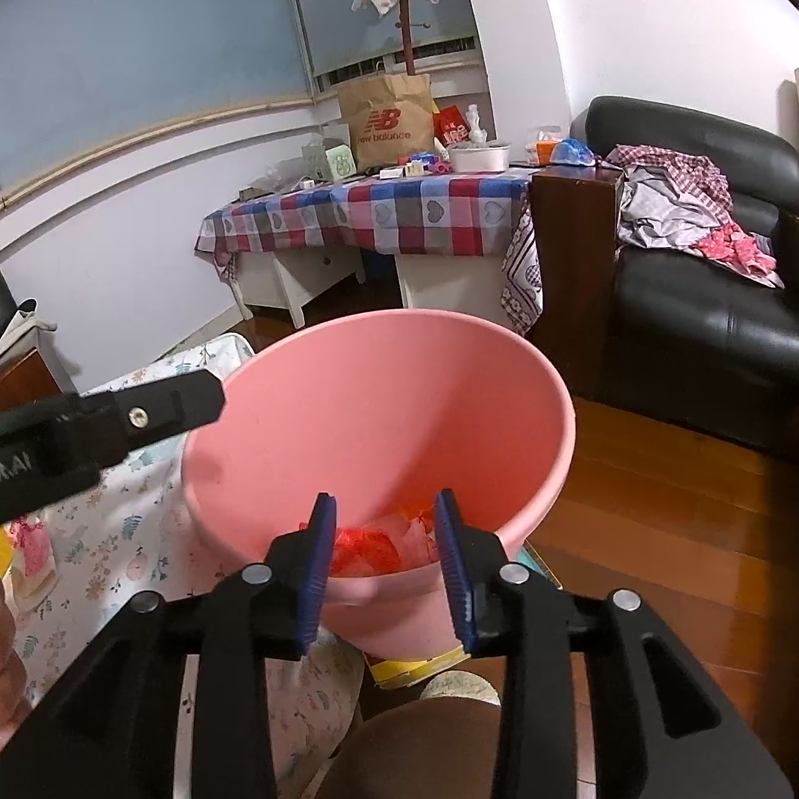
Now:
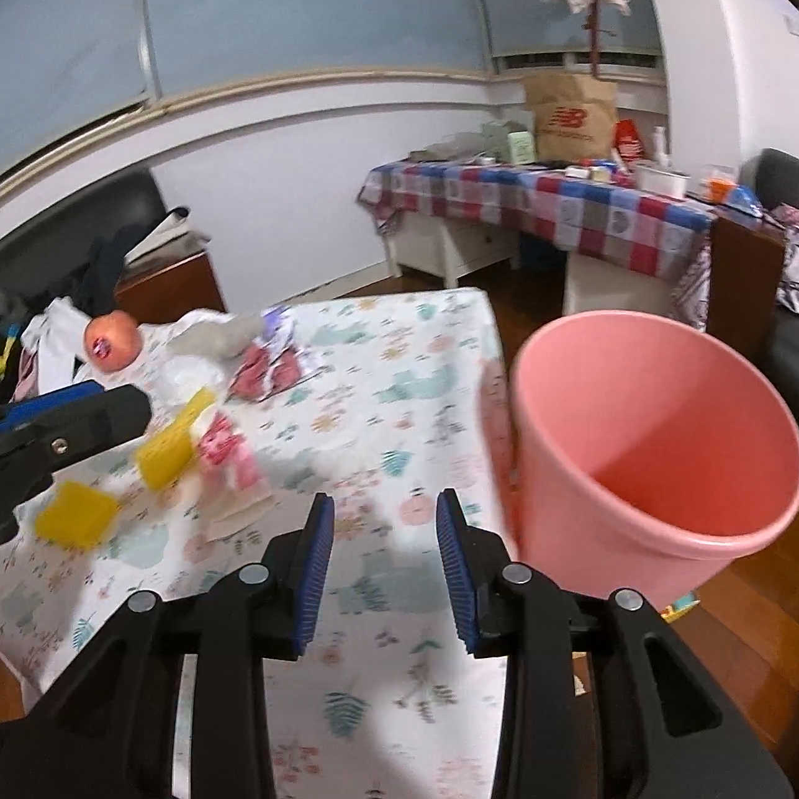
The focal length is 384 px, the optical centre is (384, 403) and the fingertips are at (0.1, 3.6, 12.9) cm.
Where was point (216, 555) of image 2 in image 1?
[31, 623]
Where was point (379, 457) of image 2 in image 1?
[121, 524]
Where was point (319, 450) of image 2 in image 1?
[88, 524]
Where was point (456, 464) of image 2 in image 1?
[162, 521]
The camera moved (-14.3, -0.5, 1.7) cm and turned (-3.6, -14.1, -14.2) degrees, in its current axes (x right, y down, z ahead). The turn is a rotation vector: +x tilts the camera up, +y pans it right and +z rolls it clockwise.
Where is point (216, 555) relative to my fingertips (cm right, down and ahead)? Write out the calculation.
In image 1: (31, 623)
Lens distortion: too large to triangulate
Estimated depth: about 20.3 cm
Right of the camera: about -10.1 cm
Down from the camera: about 9.2 cm
From the fingertips = (right, down, depth) - fingertips = (-10.1, 9.2, 20.3) - (0.1, 3.6, 12.9) = (-10.2, 5.6, 7.4) cm
Would the fingertips close on that exact spot? no
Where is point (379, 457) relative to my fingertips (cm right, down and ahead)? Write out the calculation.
In image 1: (121, 524)
Lens distortion: too large to triangulate
Estimated depth: about 24.9 cm
Right of the camera = (x - centre x) * depth / focal length = (379 - 384) * 24.9 / 384 = -0.3 cm
Down from the camera = (y - centre y) * depth / focal length = (457 - 403) * 24.9 / 384 = 3.5 cm
From the fingertips = (right, down, depth) - fingertips = (-0.3, 3.5, 24.9) - (0.1, 3.6, 12.9) = (-0.4, -0.1, 12.0) cm
Would the fingertips close on that exact spot? no
